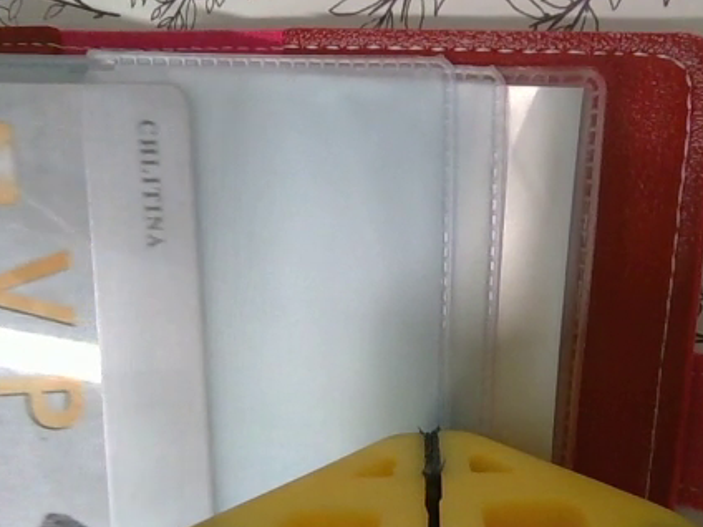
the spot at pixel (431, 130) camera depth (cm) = 8
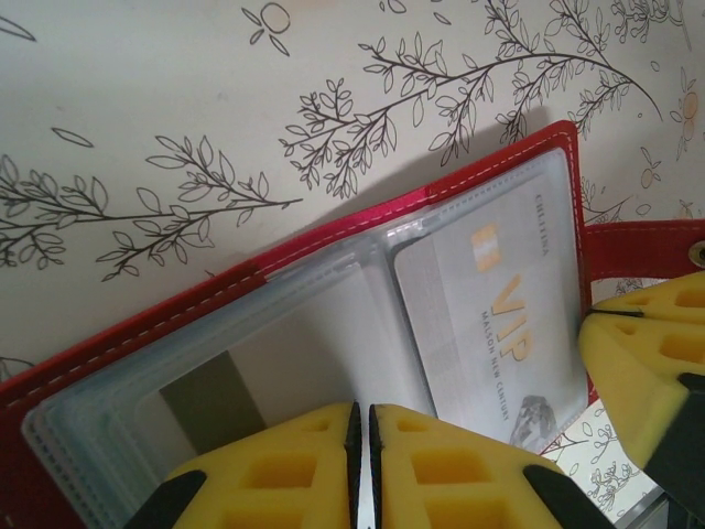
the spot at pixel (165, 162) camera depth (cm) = 8
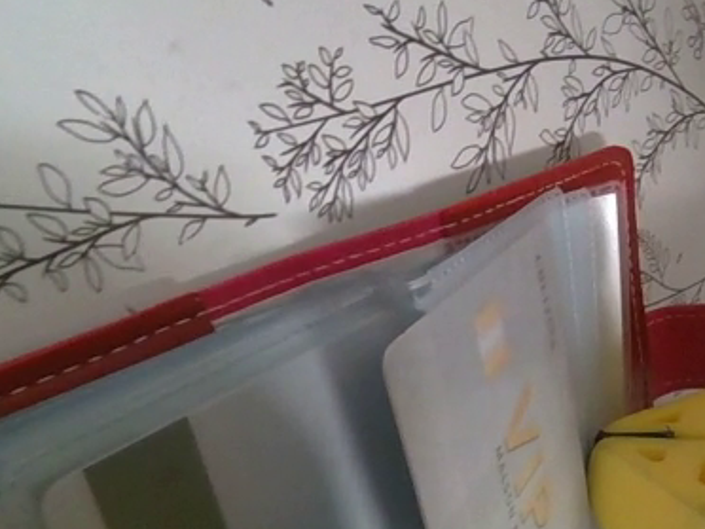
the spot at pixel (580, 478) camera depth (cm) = 14
